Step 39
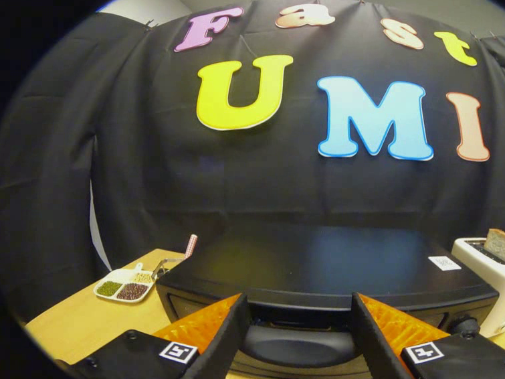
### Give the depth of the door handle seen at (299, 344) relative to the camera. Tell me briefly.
About 10.0 centimetres.

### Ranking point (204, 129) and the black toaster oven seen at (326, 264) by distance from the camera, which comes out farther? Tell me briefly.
I'd go with point (204, 129).

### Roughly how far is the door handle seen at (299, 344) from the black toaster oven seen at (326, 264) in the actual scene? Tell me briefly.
It's about 10.1 centimetres.

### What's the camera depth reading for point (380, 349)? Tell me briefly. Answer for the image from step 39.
I'd say 5.6 centimetres.

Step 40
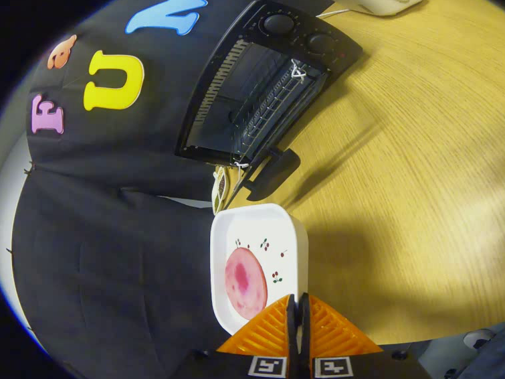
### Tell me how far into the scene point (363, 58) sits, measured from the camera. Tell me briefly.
15.6 centimetres, roughly.

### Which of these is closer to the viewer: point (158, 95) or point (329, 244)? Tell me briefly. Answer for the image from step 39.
Point (329, 244) is closer to the camera.

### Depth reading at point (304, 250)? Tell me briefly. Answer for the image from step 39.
22.4 centimetres or so.

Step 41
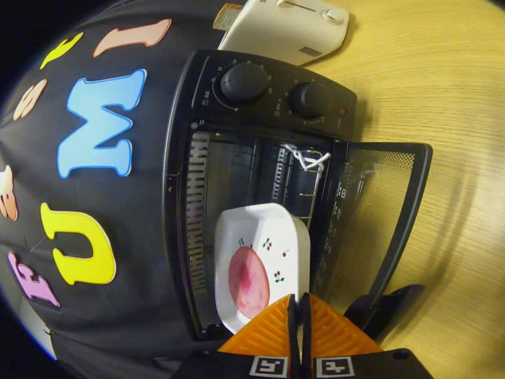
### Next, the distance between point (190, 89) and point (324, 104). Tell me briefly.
roughly 11.4 centimetres

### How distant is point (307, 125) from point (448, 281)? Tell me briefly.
My estimate is 19.8 centimetres.

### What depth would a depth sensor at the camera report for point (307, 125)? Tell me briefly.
Somewhere near 17.9 centimetres.

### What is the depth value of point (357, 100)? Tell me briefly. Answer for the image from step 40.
Close to 16.1 centimetres.

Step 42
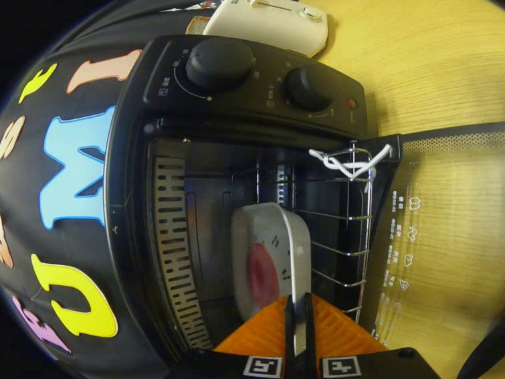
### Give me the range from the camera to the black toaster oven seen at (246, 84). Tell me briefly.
It's 11.1 centimetres away.

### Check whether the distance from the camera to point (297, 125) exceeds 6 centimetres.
Yes.

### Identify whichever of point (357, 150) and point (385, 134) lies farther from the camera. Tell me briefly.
Point (385, 134) lies farther out.

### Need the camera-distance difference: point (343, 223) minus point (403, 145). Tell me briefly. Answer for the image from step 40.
Point (343, 223) is farther by 4.5 centimetres.

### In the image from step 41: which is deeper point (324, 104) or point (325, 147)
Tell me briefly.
Point (325, 147) sits farther back.

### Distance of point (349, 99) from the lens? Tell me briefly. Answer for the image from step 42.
It's 13.5 centimetres away.

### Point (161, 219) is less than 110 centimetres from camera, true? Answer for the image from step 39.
Yes.

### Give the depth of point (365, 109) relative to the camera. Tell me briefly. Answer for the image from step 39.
Estimated at 49.6 centimetres.

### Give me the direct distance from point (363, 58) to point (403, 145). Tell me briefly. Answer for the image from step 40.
Straight line: 12.4 centimetres.

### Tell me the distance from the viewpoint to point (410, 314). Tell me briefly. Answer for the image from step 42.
About 10.5 centimetres from the camera.

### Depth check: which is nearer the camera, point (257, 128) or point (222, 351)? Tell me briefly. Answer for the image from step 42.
Looks like point (222, 351).

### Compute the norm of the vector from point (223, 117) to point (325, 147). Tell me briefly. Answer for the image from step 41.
It's about 10.5 centimetres.

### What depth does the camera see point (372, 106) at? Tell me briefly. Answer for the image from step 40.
Its depth is about 14.6 centimetres.

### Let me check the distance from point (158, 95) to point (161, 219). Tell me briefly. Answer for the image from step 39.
50.0 centimetres

